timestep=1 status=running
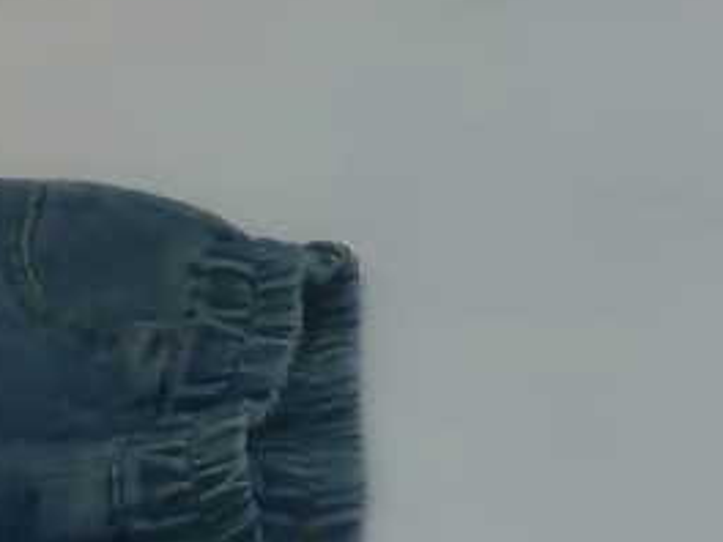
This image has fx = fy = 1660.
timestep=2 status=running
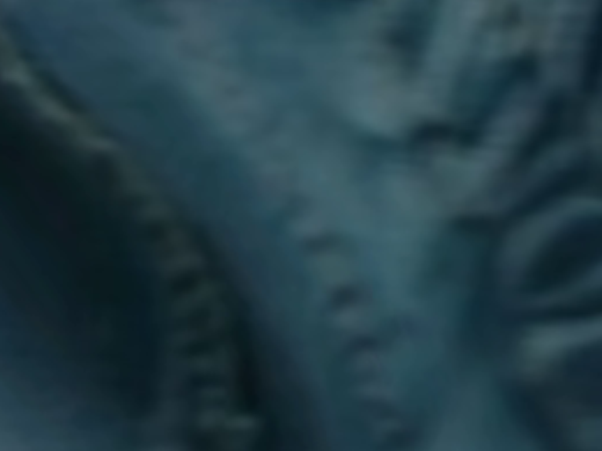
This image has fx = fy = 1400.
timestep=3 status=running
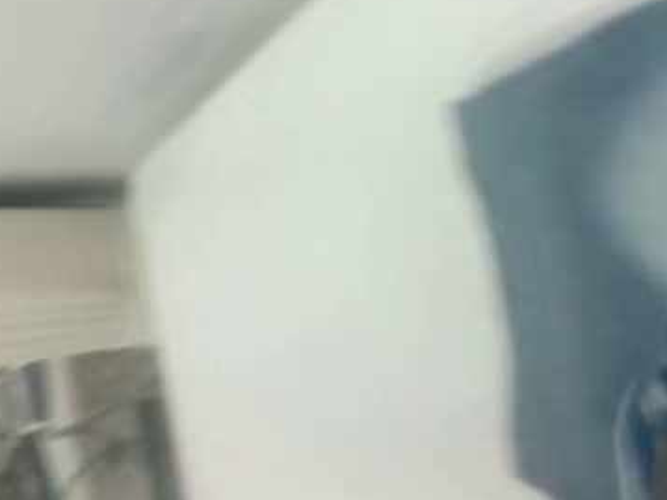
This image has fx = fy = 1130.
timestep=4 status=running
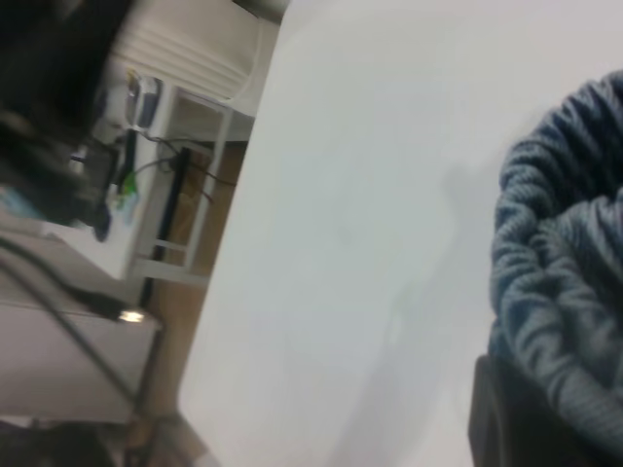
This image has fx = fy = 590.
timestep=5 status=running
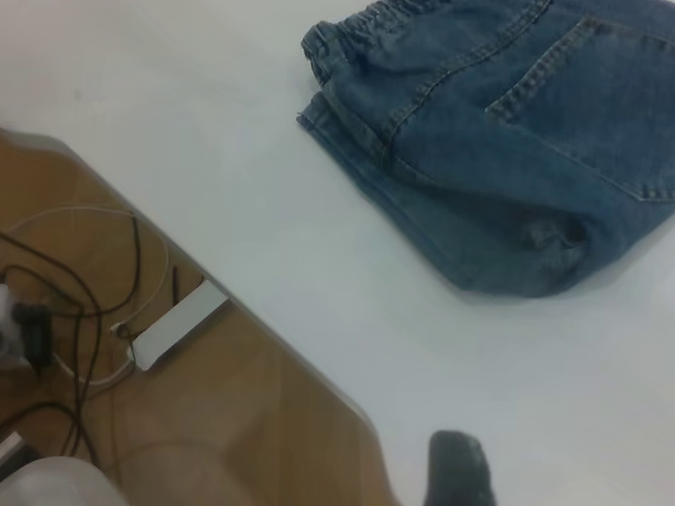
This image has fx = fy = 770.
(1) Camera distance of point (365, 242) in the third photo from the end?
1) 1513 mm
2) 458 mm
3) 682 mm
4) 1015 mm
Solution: 3
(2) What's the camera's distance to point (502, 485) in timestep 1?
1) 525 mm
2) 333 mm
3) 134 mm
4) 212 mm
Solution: 1
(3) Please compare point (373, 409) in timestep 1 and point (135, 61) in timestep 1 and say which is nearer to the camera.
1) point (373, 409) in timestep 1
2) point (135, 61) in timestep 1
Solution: 1
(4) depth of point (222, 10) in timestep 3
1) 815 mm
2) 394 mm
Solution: 1
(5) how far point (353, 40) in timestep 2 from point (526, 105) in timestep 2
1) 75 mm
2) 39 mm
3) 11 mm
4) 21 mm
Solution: 2
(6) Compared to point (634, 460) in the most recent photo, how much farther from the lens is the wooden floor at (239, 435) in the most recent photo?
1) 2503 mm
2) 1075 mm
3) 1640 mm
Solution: 2
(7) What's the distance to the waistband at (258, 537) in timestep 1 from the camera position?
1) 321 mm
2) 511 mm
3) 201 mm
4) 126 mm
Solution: 2
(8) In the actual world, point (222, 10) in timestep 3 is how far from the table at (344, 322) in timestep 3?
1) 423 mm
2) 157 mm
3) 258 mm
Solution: 3
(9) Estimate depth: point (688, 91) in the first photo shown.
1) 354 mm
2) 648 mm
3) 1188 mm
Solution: 2
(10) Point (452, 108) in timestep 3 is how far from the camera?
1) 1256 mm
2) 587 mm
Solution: 2
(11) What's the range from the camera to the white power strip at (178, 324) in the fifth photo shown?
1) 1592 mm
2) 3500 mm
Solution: 1
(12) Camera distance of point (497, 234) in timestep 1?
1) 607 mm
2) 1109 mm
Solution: 1
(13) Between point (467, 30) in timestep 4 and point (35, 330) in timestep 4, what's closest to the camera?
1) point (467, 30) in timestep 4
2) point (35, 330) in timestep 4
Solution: 1
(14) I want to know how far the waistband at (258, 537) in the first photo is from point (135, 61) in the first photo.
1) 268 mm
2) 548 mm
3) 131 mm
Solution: 1
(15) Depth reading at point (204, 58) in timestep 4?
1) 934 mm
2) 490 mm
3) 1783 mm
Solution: 1
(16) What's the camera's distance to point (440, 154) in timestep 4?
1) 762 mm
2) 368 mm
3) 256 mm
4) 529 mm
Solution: 4
